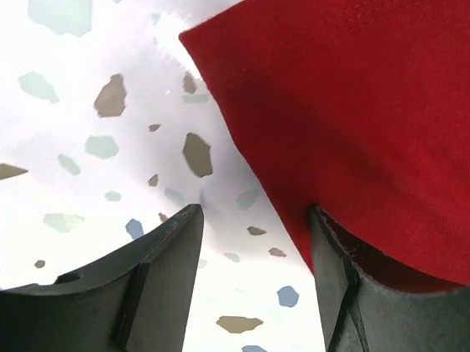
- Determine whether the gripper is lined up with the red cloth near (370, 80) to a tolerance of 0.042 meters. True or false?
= False
